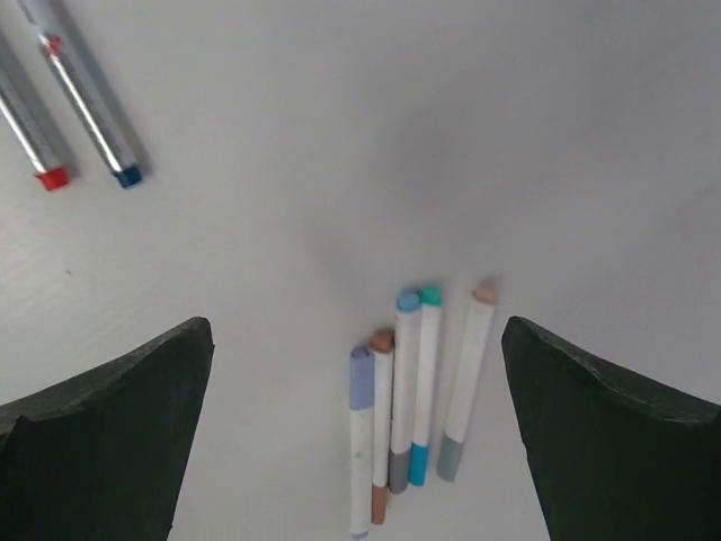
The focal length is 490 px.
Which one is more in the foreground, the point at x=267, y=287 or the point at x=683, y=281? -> The point at x=267, y=287
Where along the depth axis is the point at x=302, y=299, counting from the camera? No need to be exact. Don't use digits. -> Twenty-three centimetres
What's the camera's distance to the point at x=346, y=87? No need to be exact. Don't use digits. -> Twenty-one centimetres
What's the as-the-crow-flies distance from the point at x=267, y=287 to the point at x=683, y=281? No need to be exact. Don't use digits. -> Twenty-five centimetres
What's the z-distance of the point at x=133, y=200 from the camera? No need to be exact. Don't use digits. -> Twenty centimetres
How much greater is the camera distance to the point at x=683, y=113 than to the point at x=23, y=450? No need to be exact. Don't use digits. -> Nineteen centimetres
